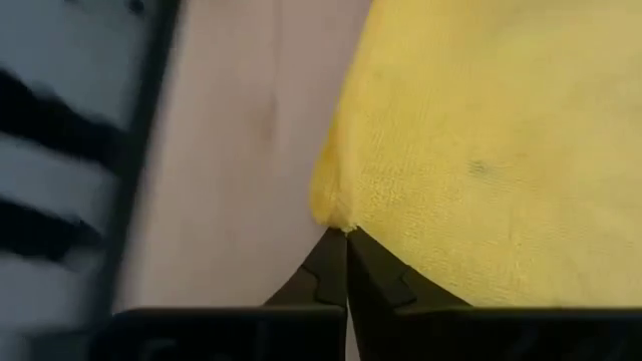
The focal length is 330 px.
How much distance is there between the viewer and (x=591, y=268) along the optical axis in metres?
0.116

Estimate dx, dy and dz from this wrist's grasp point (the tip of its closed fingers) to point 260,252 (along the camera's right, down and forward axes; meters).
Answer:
(-0.034, 0.010, 0.023)

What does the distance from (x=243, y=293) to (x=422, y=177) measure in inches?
3.36

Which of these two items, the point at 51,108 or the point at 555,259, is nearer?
the point at 555,259

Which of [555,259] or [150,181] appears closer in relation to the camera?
[555,259]

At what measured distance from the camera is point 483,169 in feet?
0.429

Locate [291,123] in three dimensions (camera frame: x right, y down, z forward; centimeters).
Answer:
(-1.3, -2.7, 14.8)

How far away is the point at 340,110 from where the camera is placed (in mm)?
146

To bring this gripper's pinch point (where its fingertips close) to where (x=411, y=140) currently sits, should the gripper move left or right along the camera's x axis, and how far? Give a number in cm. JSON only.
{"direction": "right", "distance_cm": 2.9}

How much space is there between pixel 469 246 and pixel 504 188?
2.8 centimetres

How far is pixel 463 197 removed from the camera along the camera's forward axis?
0.422 ft

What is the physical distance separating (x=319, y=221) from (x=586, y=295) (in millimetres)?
99

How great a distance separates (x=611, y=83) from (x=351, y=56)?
0.360 feet

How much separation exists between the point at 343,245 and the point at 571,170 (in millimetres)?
103

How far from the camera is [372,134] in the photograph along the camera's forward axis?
14.0 centimetres

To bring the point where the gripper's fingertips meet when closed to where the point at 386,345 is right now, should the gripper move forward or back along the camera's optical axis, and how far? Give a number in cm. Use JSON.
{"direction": "back", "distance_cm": 4.4}

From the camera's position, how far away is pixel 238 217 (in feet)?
0.452

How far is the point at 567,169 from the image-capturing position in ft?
0.418

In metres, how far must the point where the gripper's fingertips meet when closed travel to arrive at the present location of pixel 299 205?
0.034

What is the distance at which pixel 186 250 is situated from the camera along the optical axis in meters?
0.136

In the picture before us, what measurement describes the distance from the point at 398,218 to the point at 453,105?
55mm

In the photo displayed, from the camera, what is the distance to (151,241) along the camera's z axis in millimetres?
139

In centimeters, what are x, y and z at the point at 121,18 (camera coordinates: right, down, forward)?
(-11.0, -9.2, 18.0)

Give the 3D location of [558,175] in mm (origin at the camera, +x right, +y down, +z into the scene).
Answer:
(94, -3, 127)
